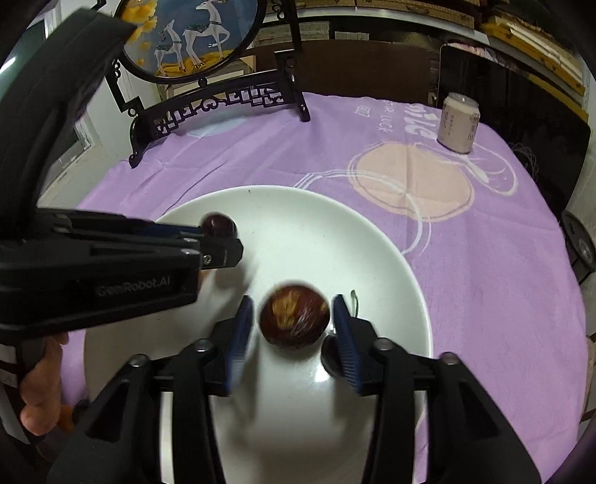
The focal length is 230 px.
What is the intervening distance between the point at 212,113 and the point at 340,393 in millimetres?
520

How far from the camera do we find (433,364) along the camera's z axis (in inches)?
2.49

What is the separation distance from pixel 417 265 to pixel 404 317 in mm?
64

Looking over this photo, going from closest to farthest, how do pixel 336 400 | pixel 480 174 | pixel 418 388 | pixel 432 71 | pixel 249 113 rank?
pixel 418 388
pixel 336 400
pixel 480 174
pixel 249 113
pixel 432 71

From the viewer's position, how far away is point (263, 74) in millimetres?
361

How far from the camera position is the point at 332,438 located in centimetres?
9.9

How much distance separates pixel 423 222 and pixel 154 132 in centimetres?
55.0

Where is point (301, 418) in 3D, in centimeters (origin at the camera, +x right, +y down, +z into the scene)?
(0.3, 10.8, 11.0)

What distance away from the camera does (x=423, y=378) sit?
0.196 feet

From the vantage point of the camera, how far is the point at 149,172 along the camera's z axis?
1.081 feet

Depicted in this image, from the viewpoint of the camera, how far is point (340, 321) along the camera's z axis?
99 millimetres

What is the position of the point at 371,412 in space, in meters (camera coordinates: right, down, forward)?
(0.045, 0.103, 0.105)

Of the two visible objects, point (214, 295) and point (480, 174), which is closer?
point (214, 295)

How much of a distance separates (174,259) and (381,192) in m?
0.220

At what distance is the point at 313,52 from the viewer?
2.552 feet

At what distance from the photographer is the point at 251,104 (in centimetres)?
41.4

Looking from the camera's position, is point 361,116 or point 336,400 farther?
point 361,116

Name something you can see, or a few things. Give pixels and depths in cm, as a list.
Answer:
- red-brown fruit (295, 319): 10.7 cm
- dark cherry (219, 225): 14.7 cm
